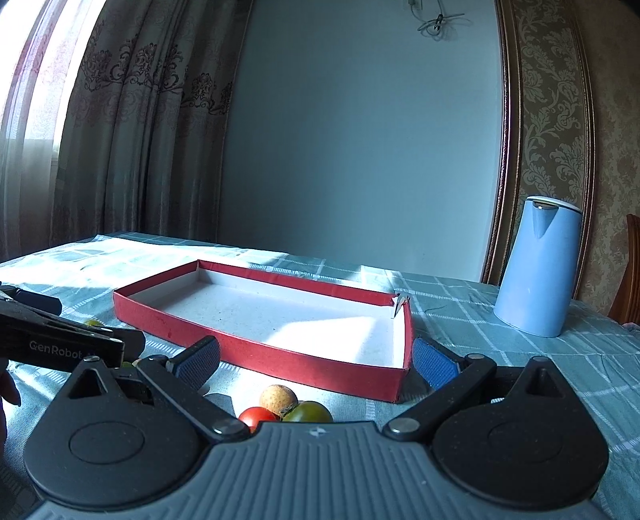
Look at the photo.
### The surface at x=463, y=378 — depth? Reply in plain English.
The camera is separated from the surface at x=463, y=378 by 7.4 cm.

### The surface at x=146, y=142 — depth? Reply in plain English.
The camera is separated from the surface at x=146, y=142 by 93.7 cm.

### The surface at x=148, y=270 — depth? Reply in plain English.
The camera is separated from the surface at x=148, y=270 by 46.2 cm.

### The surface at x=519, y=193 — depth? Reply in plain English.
The camera is separated from the surface at x=519, y=193 by 84.0 cm.

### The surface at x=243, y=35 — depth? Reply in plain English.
The camera is separated from the surface at x=243, y=35 by 119.3 cm.

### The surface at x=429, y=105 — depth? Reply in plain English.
The camera is separated from the surface at x=429, y=105 by 99.2 cm.

